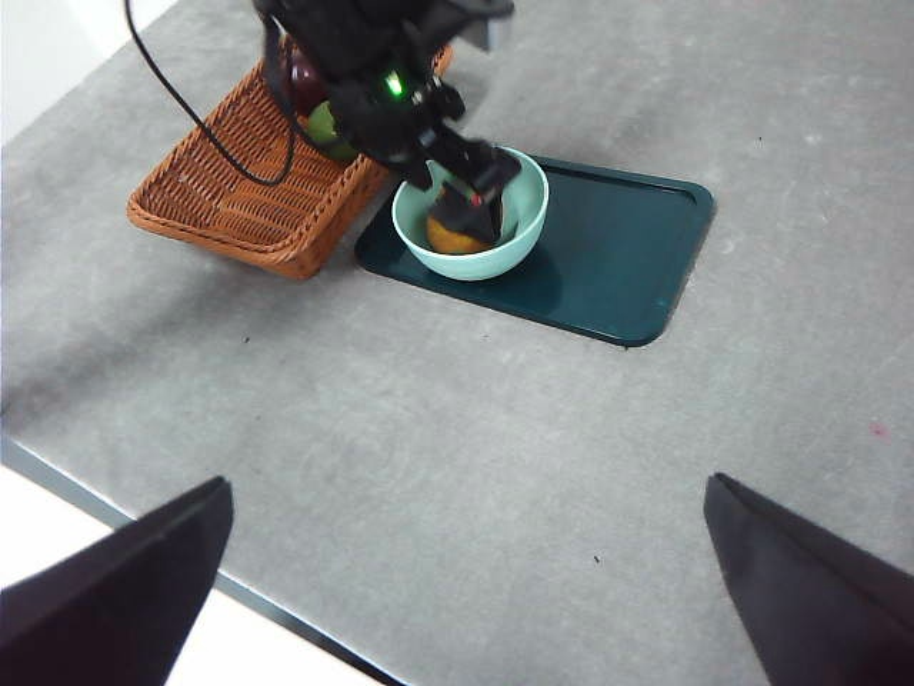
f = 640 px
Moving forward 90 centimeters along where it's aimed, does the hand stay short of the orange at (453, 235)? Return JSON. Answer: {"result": false}
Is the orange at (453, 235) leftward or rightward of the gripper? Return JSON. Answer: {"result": "left"}
